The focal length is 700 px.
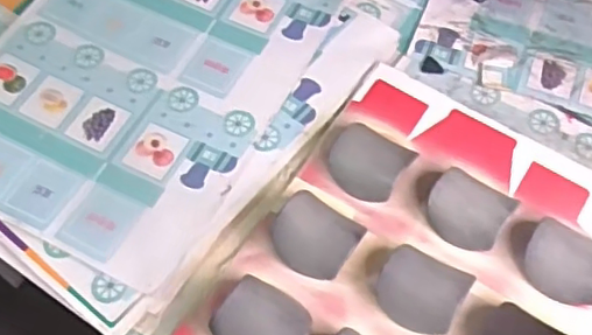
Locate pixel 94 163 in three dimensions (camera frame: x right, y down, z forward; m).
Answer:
(-0.255, -0.004, 0.897)

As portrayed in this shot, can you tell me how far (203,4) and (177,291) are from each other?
0.45 m

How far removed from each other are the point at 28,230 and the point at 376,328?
428 millimetres

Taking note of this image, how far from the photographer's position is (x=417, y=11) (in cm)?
102.8

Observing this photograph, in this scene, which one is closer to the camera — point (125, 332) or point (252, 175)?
point (125, 332)

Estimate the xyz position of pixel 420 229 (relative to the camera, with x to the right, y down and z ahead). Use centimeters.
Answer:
(14.8, 7.4, 82.9)

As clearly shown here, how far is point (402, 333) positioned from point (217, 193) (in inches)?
10.95

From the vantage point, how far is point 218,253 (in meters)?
0.82

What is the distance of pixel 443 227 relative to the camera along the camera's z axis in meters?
0.81

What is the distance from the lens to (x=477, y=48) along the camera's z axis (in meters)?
0.99

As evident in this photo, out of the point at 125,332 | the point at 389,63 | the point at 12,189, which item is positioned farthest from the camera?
the point at 389,63

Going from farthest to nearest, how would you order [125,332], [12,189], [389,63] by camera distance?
[389,63] > [12,189] > [125,332]

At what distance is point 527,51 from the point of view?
0.99m

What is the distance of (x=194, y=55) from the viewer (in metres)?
0.98

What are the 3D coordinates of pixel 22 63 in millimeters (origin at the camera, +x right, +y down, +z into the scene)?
(-375, -142, 974)

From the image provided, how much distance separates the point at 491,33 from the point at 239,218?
463 mm

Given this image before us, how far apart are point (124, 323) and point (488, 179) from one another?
467mm

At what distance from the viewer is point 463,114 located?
91.8 centimetres

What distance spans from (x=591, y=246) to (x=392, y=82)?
0.33m

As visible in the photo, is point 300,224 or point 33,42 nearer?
point 300,224

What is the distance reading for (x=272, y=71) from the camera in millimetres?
962

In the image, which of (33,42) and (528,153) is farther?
(33,42)

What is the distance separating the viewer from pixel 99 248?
2.757 ft
